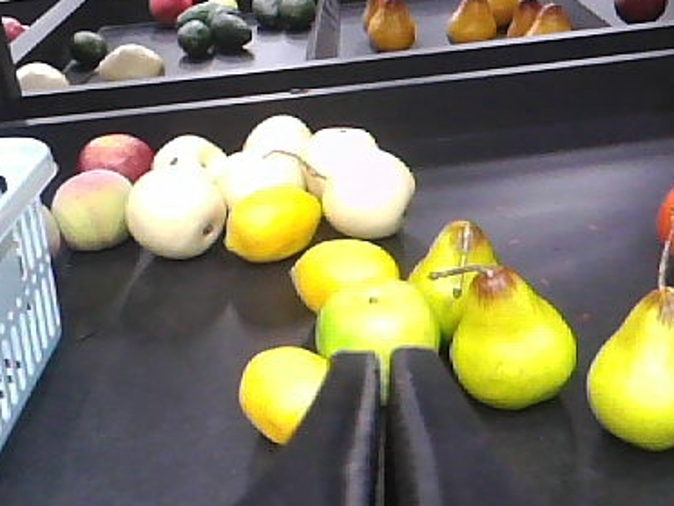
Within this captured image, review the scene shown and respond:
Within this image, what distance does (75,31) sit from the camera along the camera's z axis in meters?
1.573

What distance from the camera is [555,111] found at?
3.360 ft

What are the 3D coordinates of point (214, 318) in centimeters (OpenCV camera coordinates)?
(-9.6, 5.1, 71.8)

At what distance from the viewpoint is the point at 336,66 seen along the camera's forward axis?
1.098 m

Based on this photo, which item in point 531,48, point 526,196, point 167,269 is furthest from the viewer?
point 531,48

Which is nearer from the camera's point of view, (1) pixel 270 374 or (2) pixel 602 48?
(1) pixel 270 374

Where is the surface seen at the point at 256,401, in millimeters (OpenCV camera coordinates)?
(-48, 89, 549)

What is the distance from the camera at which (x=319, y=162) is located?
84.9cm

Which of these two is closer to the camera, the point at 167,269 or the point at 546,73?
the point at 167,269

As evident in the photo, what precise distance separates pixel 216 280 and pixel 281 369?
239 mm

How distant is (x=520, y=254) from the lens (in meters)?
0.752

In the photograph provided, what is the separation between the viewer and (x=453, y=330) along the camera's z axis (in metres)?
0.614

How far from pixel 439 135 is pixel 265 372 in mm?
547

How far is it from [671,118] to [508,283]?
564 mm

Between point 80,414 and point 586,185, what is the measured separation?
51.1 cm

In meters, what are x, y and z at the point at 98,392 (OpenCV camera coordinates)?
(-0.165, 0.096, 0.642)

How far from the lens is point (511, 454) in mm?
531

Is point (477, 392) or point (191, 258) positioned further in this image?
point (191, 258)

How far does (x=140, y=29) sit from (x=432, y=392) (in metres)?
1.709

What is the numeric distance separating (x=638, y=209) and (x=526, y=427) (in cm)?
33.2

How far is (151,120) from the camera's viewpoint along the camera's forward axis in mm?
1007

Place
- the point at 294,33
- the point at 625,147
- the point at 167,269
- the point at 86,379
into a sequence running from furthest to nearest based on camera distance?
the point at 294,33, the point at 625,147, the point at 167,269, the point at 86,379

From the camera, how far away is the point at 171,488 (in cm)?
54.2
